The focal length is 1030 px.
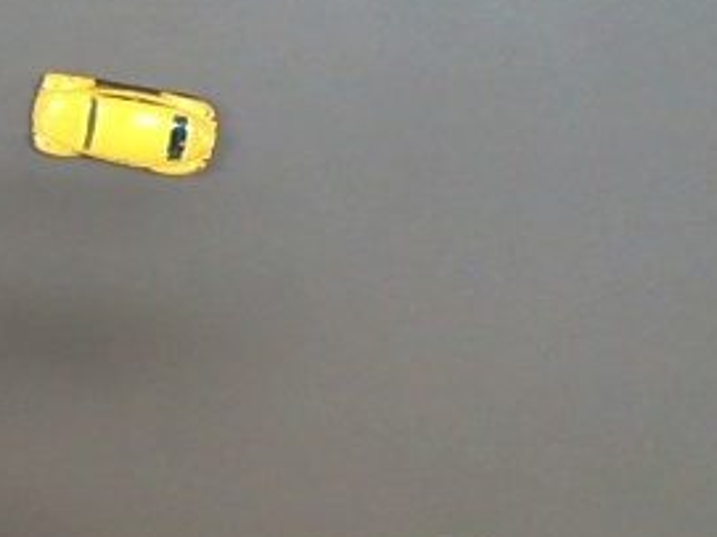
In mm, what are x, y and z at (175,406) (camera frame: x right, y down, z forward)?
(-114, 86, 638)

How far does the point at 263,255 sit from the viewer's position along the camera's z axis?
619mm

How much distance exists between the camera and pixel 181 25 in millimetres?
582

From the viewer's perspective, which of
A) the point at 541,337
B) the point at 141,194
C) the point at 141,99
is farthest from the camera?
the point at 541,337

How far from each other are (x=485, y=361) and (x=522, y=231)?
0.272 feet

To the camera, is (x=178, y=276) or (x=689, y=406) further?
(x=689, y=406)

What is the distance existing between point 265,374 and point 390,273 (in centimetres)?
9.9

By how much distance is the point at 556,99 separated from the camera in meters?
0.612

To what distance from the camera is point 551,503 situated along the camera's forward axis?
67.4 cm

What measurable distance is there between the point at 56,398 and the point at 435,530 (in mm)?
253

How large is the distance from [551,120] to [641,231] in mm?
87

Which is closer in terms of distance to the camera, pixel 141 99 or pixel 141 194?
pixel 141 99

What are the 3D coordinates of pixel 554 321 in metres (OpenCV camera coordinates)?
(0.115, 0.031, 0.644)

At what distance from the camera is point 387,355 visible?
0.640 m

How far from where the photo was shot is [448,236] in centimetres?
62.5

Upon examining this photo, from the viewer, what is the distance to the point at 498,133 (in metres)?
0.613

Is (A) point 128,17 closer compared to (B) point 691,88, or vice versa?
(A) point 128,17

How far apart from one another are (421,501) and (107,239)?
0.257m

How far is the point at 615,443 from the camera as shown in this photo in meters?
0.668

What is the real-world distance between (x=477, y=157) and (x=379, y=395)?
157mm

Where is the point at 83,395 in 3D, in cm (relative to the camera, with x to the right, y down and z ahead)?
(-17.2, 8.0, 63.1)

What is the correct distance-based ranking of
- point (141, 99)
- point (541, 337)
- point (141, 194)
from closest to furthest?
1. point (141, 99)
2. point (141, 194)
3. point (541, 337)

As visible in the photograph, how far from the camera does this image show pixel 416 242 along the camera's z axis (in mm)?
625
